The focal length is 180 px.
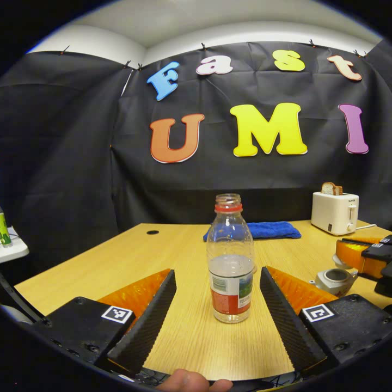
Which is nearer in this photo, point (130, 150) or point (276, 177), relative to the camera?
point (276, 177)

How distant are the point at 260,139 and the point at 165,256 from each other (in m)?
0.635

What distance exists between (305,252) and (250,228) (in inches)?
8.77

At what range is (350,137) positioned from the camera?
1.607ft

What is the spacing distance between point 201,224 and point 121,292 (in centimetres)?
68.5

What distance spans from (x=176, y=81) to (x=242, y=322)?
1.169m

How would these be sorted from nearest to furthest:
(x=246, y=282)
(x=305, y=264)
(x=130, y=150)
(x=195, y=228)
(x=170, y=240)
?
1. (x=246, y=282)
2. (x=305, y=264)
3. (x=170, y=240)
4. (x=195, y=228)
5. (x=130, y=150)

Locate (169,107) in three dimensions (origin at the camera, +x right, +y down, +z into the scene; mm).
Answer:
(-161, -534, 806)

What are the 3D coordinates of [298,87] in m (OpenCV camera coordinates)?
(0.487, -0.633, 0.588)

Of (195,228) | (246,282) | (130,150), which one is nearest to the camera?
(246,282)

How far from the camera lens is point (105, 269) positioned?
35.8 cm

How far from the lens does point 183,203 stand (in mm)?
780

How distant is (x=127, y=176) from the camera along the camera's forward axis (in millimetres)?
841

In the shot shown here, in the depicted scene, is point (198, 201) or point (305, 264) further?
point (198, 201)

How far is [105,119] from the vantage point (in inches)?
31.22

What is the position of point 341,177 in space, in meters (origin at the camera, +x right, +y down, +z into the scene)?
(0.631, -0.097, 0.556)

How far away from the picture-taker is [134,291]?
0.103 metres

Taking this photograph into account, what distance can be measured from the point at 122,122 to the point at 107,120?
0.305 feet

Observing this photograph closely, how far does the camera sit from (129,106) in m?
0.842

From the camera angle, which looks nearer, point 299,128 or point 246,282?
point 246,282

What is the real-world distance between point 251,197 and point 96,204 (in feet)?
2.418

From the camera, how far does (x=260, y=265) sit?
351 millimetres

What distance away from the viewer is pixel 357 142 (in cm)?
47.8
